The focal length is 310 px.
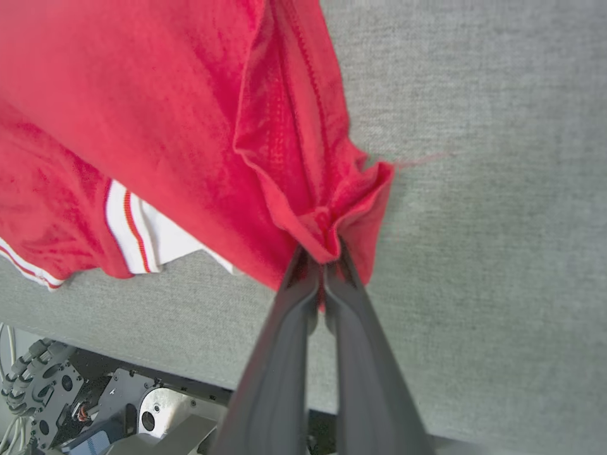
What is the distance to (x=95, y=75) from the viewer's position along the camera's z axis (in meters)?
0.119

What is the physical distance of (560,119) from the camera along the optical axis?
10.1 cm

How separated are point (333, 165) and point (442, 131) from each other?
0.044 m

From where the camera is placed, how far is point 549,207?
0.105 meters

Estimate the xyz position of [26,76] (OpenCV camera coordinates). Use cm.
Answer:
(-11.7, -6.3, 12.7)

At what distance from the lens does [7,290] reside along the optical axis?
210 mm

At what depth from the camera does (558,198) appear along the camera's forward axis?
4.09 inches

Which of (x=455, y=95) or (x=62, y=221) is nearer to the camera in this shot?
(x=455, y=95)

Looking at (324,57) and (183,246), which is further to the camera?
(183,246)

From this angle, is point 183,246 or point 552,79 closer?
point 552,79

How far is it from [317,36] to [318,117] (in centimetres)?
3.3

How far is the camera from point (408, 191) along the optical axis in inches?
4.72

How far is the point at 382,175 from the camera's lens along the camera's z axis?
0.367 feet

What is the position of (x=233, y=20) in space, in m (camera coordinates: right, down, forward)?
(-0.027, -0.081, 0.119)

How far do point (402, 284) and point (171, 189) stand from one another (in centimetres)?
9.9

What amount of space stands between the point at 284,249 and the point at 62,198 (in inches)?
5.29

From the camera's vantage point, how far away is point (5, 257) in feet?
0.666
